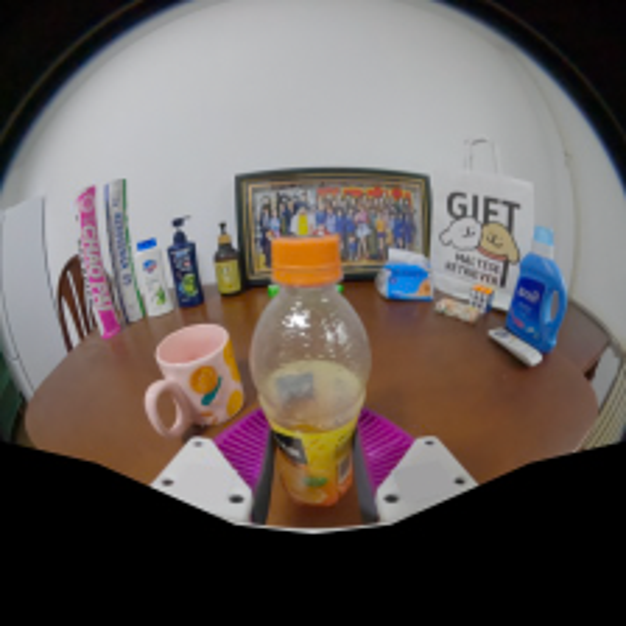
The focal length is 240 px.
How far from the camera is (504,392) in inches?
10.17

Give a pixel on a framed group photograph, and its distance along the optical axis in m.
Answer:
(333, 224), 0.700 m

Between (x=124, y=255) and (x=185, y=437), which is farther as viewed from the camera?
(x=124, y=255)

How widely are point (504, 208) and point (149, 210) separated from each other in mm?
1105

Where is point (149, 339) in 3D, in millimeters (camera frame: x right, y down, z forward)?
(-368, 62, 451)

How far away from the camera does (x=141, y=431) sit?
22.5 centimetres

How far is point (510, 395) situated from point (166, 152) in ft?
3.698

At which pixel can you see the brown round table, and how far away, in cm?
(448, 378), 31.2 cm

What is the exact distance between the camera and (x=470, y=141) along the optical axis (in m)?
0.426

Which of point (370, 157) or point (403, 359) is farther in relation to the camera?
point (370, 157)

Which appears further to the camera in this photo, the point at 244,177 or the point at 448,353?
the point at 244,177

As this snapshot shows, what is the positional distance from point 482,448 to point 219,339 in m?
0.345

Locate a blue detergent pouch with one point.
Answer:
(537,292)

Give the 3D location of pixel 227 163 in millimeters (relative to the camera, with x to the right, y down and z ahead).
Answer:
(-286, -488, 659)

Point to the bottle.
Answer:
(308, 378)

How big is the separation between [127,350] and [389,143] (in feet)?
3.187

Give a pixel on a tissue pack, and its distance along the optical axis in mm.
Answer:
(409, 275), 585 mm

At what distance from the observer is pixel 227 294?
26.38 inches

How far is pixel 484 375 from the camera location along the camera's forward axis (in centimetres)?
30.2

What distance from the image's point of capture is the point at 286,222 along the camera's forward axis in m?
0.691

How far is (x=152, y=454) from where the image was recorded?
0.198 meters

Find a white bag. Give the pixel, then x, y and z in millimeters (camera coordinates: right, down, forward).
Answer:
(482, 244), at (430, -172, 499)

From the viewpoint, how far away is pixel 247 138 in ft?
2.068
